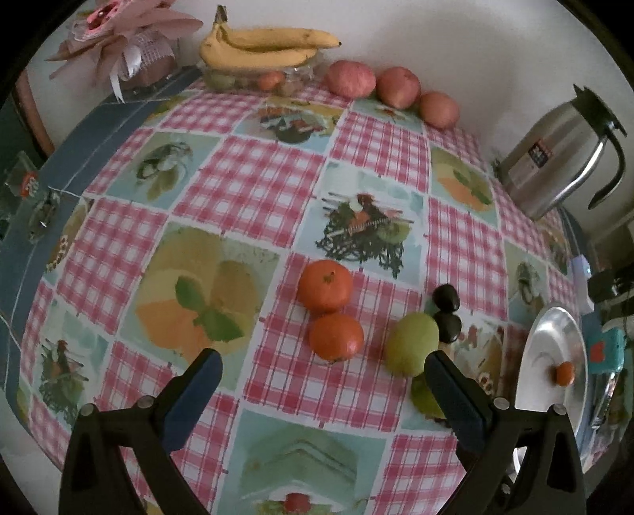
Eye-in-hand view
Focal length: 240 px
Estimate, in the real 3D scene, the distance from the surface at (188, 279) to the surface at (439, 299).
~212 mm.
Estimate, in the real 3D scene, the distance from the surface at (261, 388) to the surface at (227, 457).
~65 mm.
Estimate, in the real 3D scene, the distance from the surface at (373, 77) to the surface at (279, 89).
~150 mm.
